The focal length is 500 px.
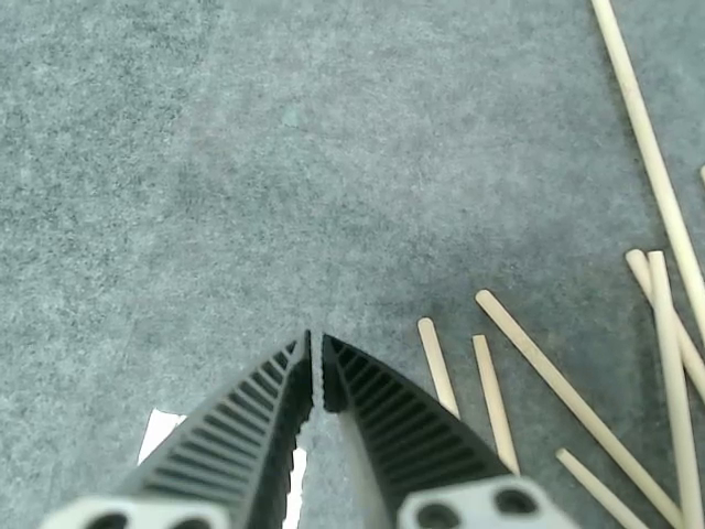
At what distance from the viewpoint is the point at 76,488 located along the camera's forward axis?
19.1 cm

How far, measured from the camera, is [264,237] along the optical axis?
198mm

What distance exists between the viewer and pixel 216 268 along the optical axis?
19.7cm

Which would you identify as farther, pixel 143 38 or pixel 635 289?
pixel 143 38

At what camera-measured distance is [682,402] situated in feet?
0.587

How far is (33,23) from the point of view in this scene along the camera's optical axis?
0.709 ft

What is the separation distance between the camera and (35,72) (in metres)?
0.213

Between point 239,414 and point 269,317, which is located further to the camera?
point 269,317

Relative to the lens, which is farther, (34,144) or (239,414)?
(34,144)

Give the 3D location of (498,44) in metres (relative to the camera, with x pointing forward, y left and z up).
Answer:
(0.200, -0.059, 0.088)

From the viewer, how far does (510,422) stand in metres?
0.183

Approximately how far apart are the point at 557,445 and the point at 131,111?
0.212 metres

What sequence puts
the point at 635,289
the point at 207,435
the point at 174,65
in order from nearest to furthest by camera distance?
the point at 207,435 < the point at 635,289 < the point at 174,65

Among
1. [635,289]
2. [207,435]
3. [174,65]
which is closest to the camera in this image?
[207,435]

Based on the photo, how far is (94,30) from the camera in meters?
0.214

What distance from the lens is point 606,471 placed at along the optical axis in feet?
0.586

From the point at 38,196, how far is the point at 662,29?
0.261 meters

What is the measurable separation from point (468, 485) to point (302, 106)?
0.164 metres

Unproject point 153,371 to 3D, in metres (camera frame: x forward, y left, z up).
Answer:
(0.194, 0.077, -0.042)

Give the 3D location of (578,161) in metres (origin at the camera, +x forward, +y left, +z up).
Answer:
(0.192, -0.088, 0.040)

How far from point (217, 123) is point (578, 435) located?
0.601 feet

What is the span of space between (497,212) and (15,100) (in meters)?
0.206

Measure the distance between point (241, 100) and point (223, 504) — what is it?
0.551 feet
